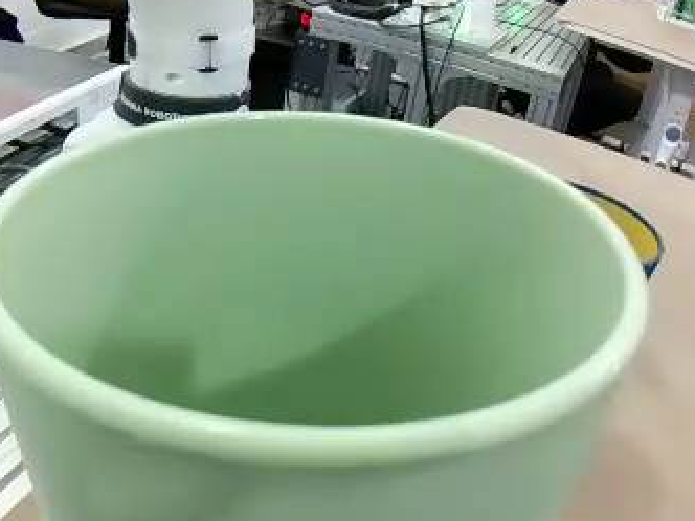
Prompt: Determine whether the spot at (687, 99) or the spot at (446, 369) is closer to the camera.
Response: The spot at (446, 369).

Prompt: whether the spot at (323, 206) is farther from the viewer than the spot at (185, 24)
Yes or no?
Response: No.

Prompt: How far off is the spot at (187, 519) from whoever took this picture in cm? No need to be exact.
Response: 6 centimeters.

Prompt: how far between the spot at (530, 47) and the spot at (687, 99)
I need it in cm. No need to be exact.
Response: 43 centimeters.

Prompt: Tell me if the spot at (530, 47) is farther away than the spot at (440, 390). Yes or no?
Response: Yes.

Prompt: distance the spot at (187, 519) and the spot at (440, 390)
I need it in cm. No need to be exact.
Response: 7 centimeters.

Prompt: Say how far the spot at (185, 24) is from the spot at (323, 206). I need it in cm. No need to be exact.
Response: 53 centimeters.

